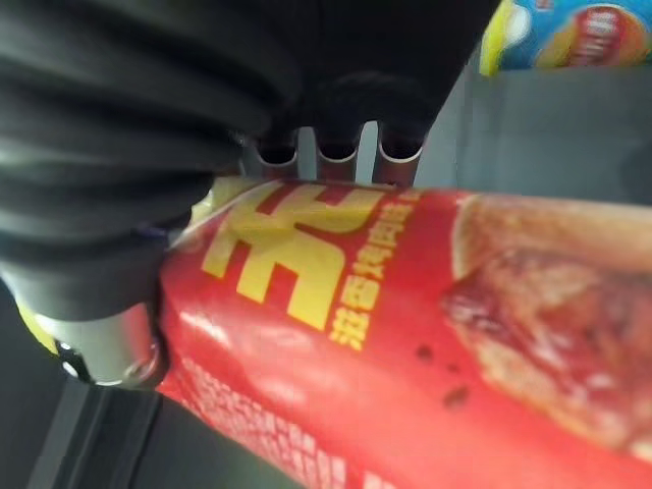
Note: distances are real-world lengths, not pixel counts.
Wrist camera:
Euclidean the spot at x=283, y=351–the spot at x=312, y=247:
1.0 in
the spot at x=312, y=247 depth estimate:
3.0 in
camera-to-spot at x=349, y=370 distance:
2.5 in
